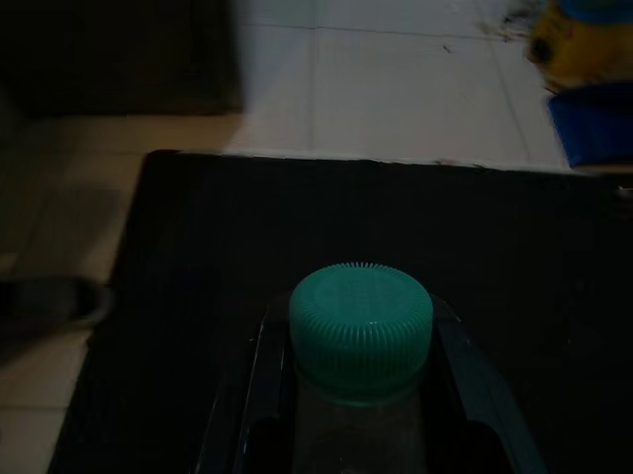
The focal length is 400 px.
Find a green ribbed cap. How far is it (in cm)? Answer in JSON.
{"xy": [361, 316], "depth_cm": 6.5}
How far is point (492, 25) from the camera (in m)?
1.124
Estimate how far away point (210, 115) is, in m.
0.926
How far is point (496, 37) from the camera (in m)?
1.103
